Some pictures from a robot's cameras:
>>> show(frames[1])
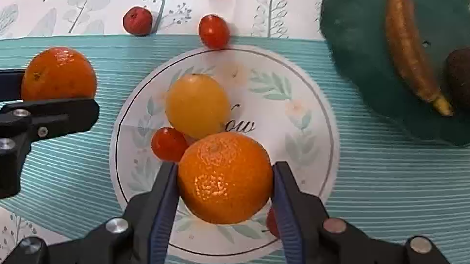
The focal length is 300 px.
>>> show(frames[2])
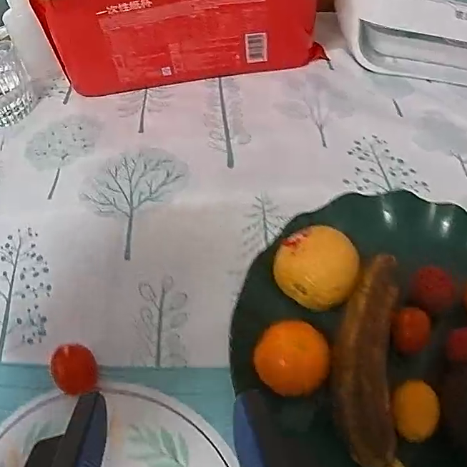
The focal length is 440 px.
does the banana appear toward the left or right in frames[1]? right
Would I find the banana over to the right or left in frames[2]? right
